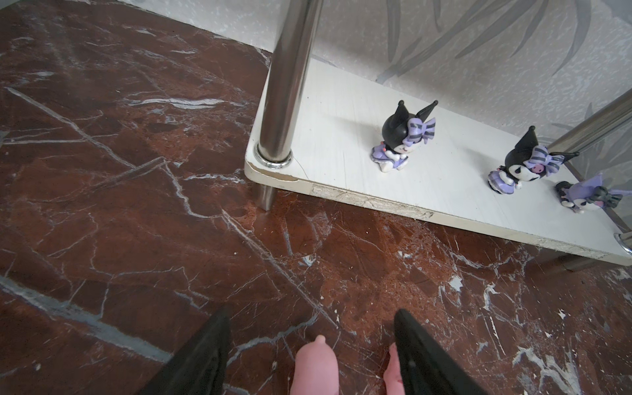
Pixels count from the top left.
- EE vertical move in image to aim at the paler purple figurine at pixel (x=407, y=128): up
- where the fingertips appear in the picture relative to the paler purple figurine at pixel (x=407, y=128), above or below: below
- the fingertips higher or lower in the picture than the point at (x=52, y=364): higher
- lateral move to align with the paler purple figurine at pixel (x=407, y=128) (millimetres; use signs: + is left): -75
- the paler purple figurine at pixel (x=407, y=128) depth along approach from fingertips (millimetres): 118
